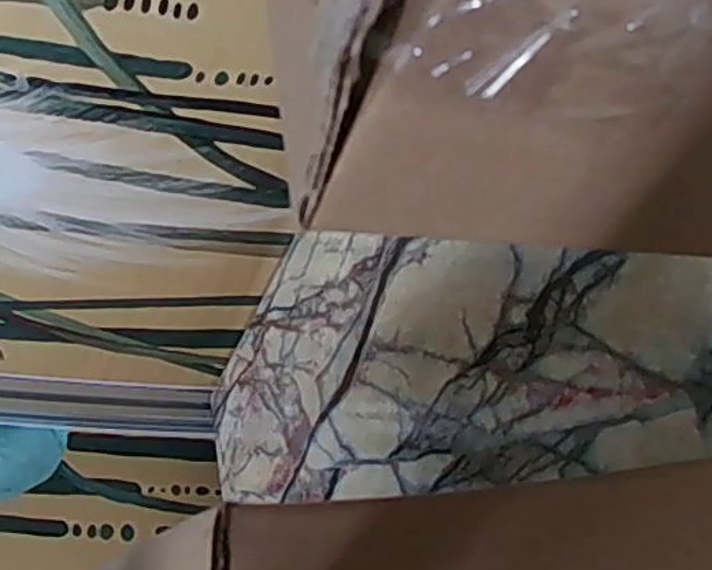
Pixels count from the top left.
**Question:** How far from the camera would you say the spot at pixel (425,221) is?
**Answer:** 16.3 centimetres

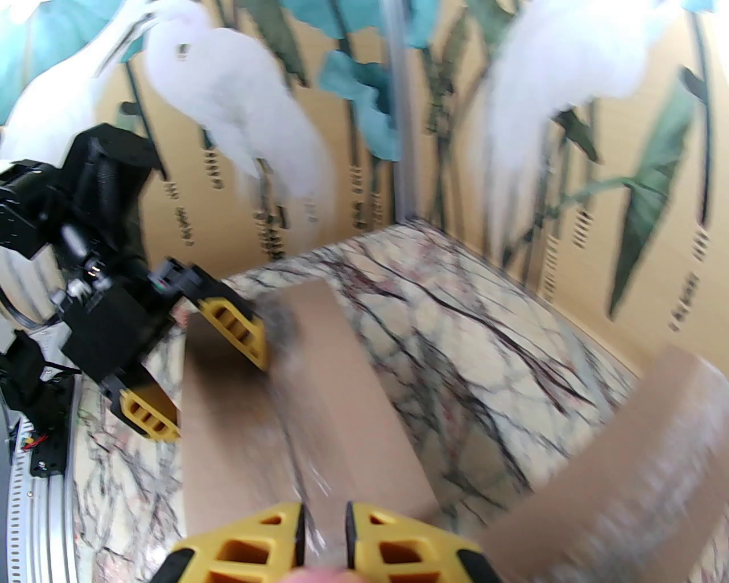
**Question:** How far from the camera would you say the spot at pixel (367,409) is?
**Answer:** 23.0 centimetres

